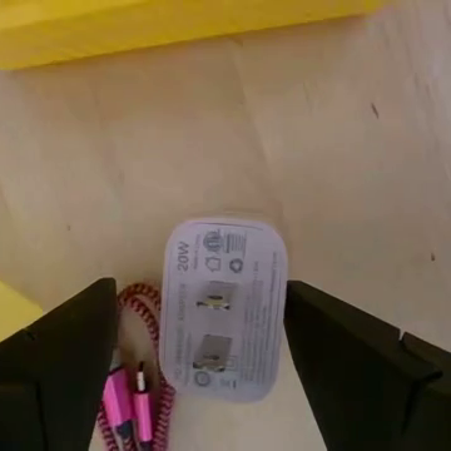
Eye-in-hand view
what length is the white charger plug
Answer in centimetres. Just the number.

4.2

Does the white charger plug stretch wider than 5 centimetres? (yes/no)

no

What's the camera depth reading for the white charger plug (centimetres)? Just the number.

9.3

